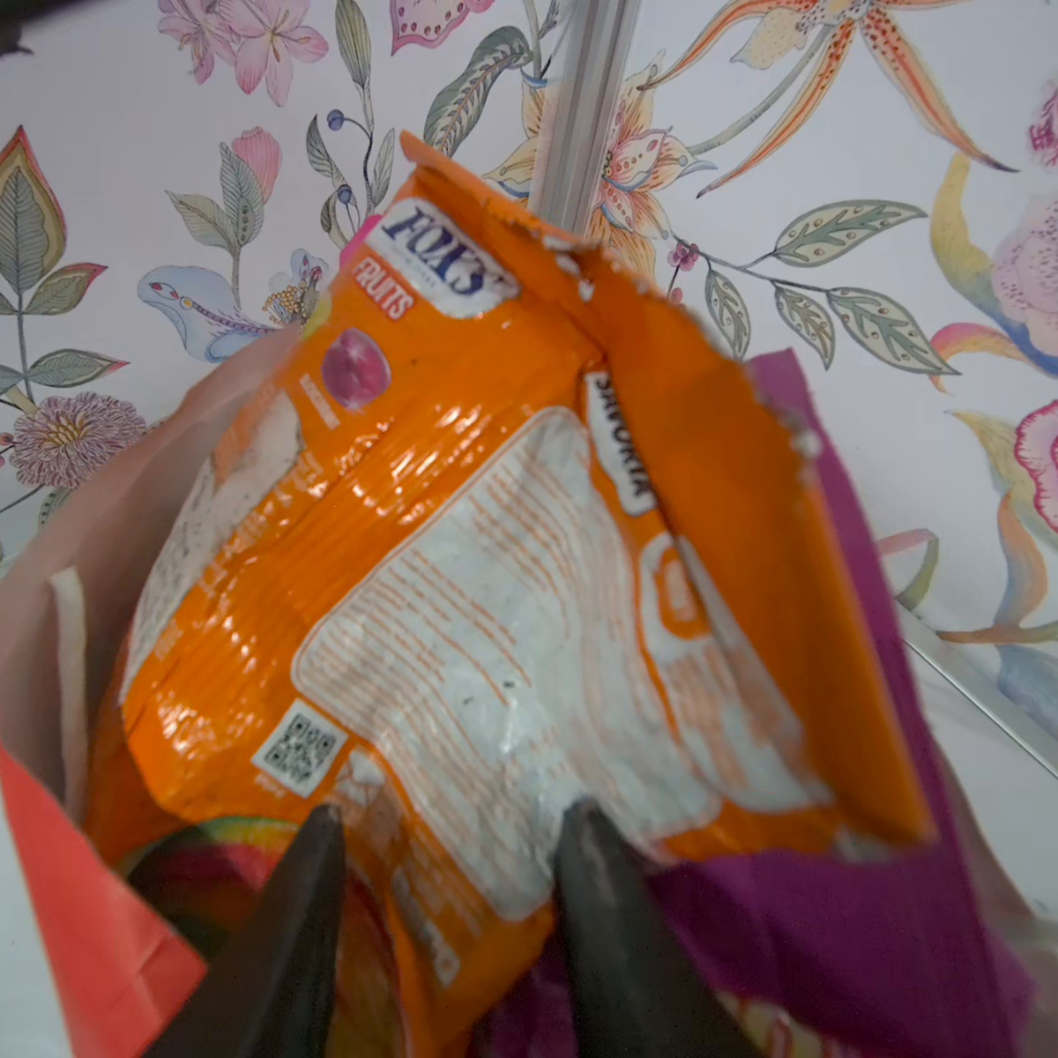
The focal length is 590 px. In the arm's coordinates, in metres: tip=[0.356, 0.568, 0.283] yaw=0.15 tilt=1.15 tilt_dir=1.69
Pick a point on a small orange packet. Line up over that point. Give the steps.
Small orange packet: pixel (586, 482)
Spot straight below the gripper: (450, 845)
Error right in the picture ≈ 0.019 m
Error up in the picture ≈ 0.040 m
Picture right, in the arm's axes = (cos(yaw), sin(yaw)) = (cos(0.15), sin(0.15)) = (0.989, 0.149)
Picture up, in the arm's axes = (-sin(yaw), cos(yaw)) = (-0.149, 0.989)
Move = error right × picture right + error up × picture up = 0.019 × (0.989, 0.149) + 0.040 × (-0.149, 0.989) = (0.013, 0.042) m
New position = tip + move = (0.356, 0.568) + (0.013, 0.042) = (0.369, 0.610) m
Length of the move = √(0.013² + 0.042²) = 0.044 m
Lined up already (within 0.02 m)? 0.044 ≥ 0.02, so no
